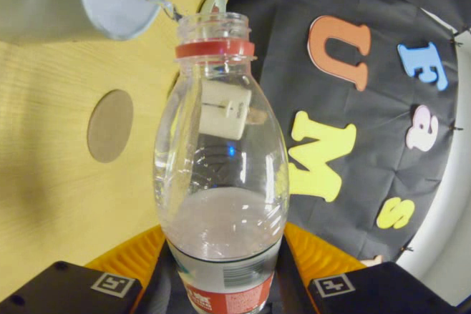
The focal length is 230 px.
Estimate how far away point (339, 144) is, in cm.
84.2
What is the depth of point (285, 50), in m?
0.79
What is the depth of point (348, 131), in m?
0.84
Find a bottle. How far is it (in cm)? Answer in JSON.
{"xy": [220, 146], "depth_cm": 8.8}
